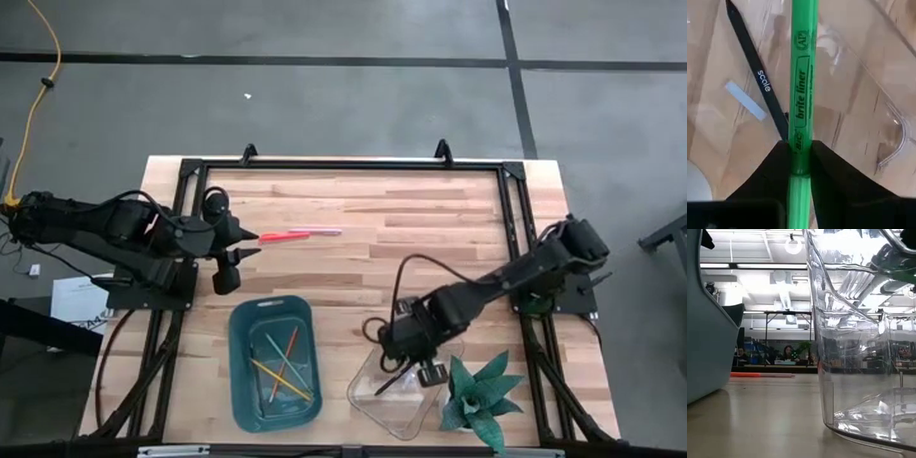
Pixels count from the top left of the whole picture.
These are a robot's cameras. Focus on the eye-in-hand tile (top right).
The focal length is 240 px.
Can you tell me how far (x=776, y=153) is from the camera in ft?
0.30

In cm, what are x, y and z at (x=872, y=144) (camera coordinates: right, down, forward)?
(6.1, 2.6, 21.9)

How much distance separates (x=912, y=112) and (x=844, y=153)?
6.6 centimetres

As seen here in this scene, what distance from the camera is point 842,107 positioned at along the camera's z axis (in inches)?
8.41

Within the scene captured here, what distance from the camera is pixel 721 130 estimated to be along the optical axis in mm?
221

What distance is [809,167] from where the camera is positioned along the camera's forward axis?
0.10m

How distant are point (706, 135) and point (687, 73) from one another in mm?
60

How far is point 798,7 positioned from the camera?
0.09 meters

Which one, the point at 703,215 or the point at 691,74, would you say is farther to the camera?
the point at 691,74

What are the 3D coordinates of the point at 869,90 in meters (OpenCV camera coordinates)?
(0.056, -0.020, 0.210)

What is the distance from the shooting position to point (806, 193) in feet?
0.33

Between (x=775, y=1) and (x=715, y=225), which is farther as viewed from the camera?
(x=775, y=1)

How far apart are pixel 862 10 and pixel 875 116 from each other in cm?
8.6

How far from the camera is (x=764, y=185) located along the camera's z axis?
6.5cm

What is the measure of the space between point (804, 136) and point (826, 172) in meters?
0.02

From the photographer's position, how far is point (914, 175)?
0.732 feet

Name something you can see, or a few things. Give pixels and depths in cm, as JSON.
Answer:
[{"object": "black pen", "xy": [758, 80], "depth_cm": 20.8}, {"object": "bright green pen", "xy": [800, 64], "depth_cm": 9.1}]

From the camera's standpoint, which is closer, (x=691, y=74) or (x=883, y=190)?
(x=883, y=190)
